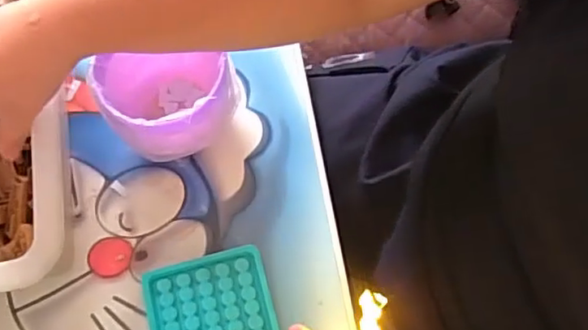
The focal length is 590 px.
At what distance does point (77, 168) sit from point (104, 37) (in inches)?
7.81

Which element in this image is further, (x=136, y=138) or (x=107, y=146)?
(x=107, y=146)

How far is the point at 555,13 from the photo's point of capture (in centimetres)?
28.1

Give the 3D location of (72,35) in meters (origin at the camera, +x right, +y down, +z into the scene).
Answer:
(-0.137, -0.080, 0.357)

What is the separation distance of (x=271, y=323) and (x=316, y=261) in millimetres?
74

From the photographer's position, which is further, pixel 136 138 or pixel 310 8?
pixel 136 138

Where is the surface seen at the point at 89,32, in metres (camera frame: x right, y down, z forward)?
(-0.127, -0.082, 0.360)

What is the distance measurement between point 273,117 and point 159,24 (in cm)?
18.6

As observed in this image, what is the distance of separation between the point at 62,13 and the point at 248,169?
0.22m

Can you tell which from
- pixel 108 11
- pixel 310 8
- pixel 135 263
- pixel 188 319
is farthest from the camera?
pixel 135 263

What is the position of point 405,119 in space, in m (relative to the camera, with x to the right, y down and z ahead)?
(0.096, -0.039, 0.516)

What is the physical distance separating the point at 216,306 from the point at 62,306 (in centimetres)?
13.4

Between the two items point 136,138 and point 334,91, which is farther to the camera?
point 334,91

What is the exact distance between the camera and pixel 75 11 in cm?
35.0

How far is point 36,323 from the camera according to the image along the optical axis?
0.47 m

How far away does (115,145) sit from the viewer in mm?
527

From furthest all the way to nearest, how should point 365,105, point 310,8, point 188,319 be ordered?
point 365,105 > point 188,319 > point 310,8

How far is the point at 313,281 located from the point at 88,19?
27.2 centimetres

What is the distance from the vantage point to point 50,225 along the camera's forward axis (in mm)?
382

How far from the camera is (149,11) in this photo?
368mm

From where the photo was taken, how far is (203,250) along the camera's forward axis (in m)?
0.49

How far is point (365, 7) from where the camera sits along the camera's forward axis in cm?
40.8

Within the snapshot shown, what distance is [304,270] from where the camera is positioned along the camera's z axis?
1.625ft
